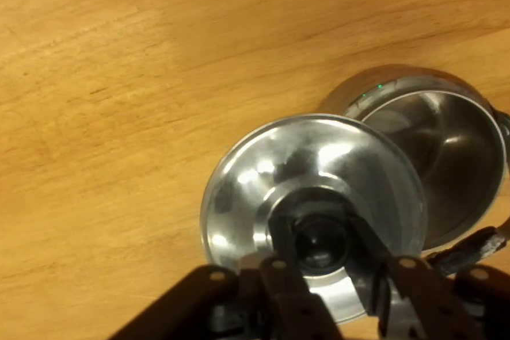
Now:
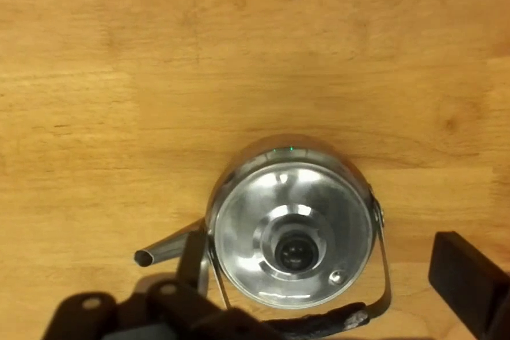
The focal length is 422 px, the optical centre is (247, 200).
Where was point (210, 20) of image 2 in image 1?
out of view
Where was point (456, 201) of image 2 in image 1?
out of view
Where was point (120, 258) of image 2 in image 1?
[195, 219]
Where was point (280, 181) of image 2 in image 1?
moved
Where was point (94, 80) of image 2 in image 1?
[121, 28]
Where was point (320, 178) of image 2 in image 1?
moved
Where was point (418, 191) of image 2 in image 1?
[505, 57]
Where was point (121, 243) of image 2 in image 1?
[194, 202]
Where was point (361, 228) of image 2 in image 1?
moved
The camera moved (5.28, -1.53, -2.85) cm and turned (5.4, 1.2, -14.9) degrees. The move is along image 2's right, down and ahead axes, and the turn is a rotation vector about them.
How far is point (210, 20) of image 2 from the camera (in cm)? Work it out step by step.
In image 1: out of view, so can't triangulate
Estimated depth ≈ 29.5 cm
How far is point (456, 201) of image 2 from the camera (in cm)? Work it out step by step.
In image 1: out of view, so can't triangulate
Estimated depth ≈ 32.4 cm
